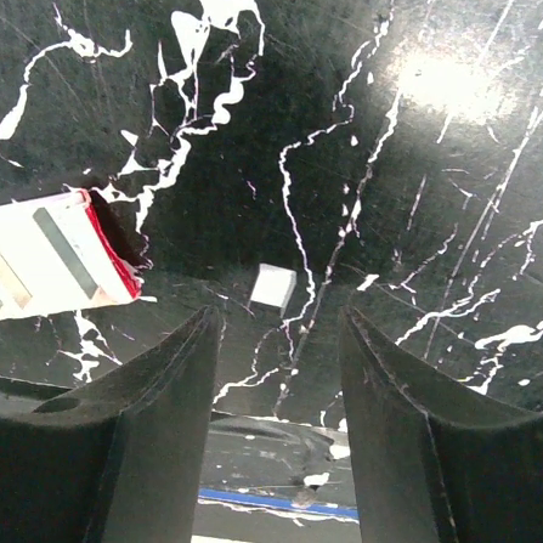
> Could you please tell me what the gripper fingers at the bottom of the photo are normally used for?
They are normally used for grasping and holding objects.
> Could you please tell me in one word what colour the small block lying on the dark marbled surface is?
White
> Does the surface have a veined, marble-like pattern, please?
Yes, it does.
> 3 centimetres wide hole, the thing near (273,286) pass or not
Yep
